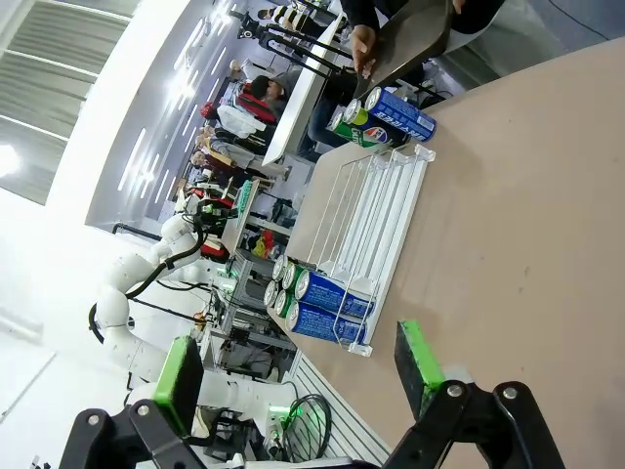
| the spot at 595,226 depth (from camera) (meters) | 0.28 |
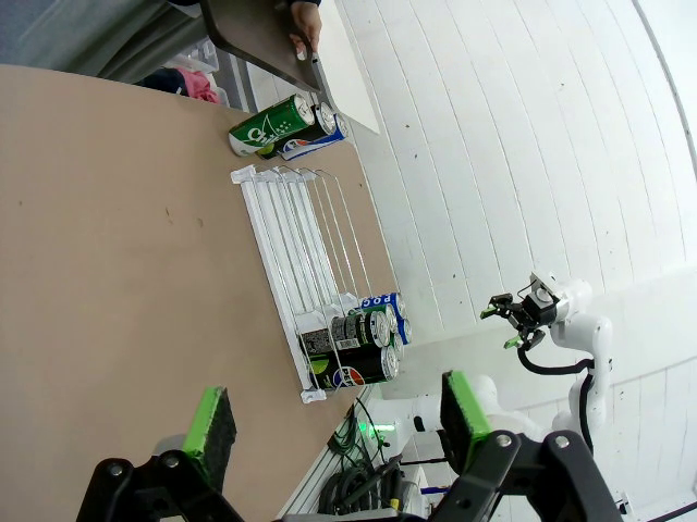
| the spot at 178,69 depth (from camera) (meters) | 1.39 |
